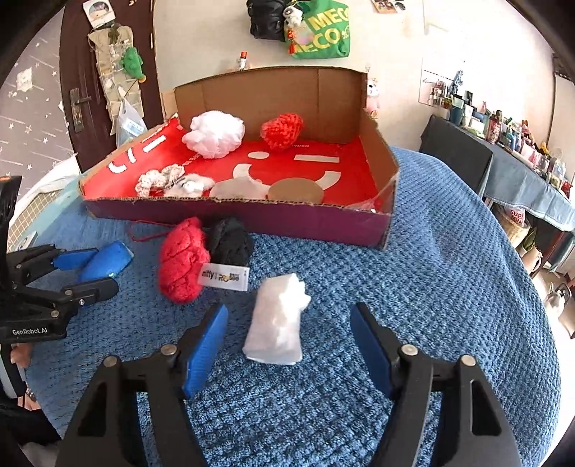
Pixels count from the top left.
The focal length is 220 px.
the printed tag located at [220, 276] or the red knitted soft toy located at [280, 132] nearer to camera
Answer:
The printed tag.
